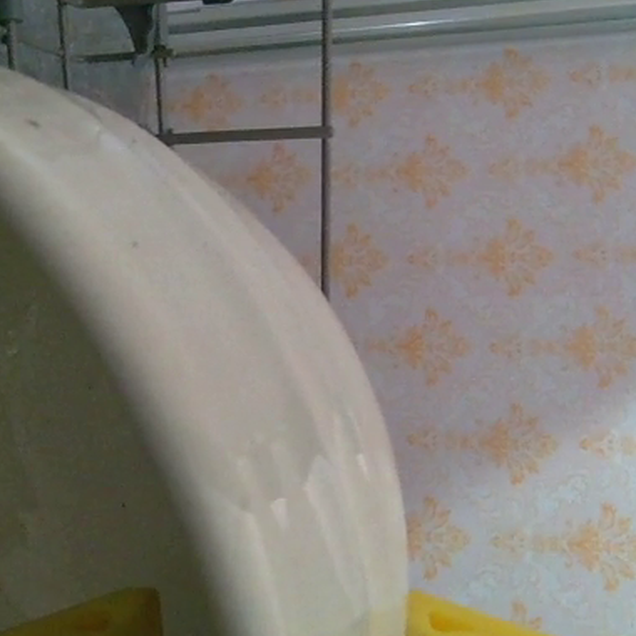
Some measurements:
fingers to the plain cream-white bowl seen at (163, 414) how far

0.049m

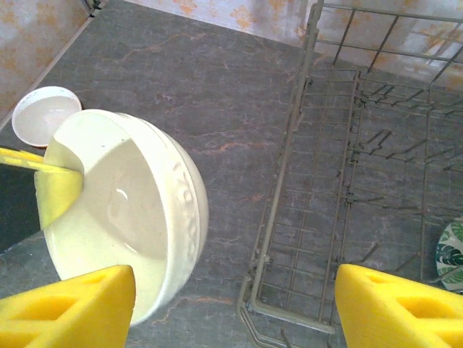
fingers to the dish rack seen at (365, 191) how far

0.438m

